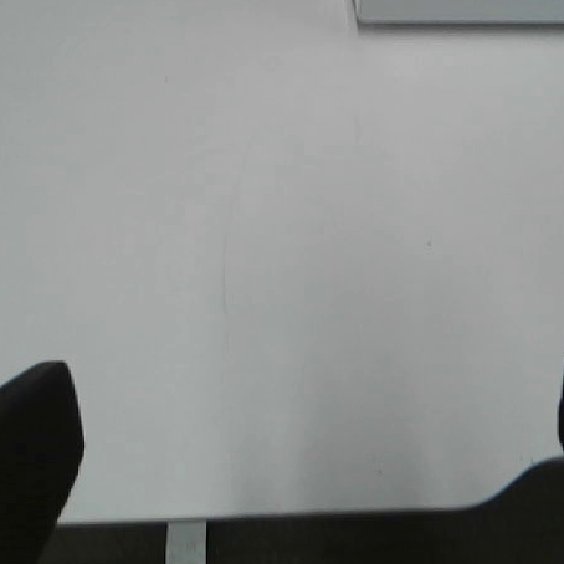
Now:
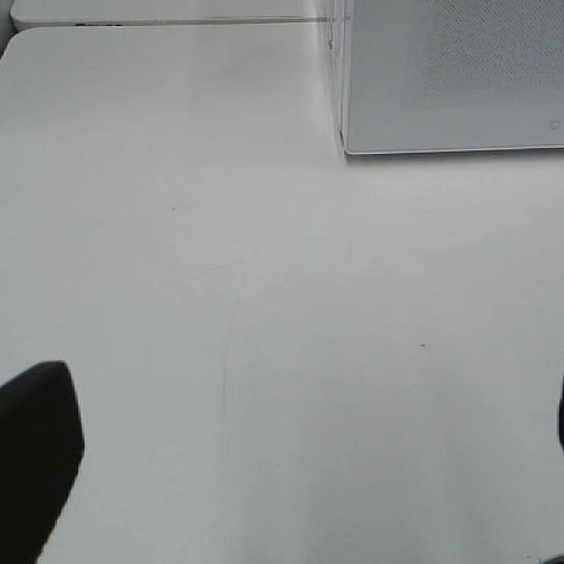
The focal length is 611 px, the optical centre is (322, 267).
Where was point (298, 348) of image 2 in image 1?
[297, 240]
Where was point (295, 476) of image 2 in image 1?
[290, 371]
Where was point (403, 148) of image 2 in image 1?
[421, 17]
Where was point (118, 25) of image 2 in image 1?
out of view
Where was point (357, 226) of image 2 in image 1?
[365, 107]
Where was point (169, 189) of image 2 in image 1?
[158, 55]
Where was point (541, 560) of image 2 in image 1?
[533, 462]
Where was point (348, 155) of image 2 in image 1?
[360, 23]
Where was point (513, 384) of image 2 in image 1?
[520, 286]
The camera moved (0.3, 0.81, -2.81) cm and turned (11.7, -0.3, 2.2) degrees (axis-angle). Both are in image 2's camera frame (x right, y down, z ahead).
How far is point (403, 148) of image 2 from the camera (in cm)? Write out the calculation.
In image 1: (421, 17)
Lens distortion: small
With the camera's turn undone = (421, 17) rotated by (-11.7, 0.3, -2.2) degrees = (412, 150)
Parallax in x = 412 − 403 = 9 px, too small to triangulate
Estimated depth ≈ 52.8 cm
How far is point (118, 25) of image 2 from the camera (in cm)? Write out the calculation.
In image 1: out of view, so can't triangulate
Estimated depth ≈ 68.8 cm
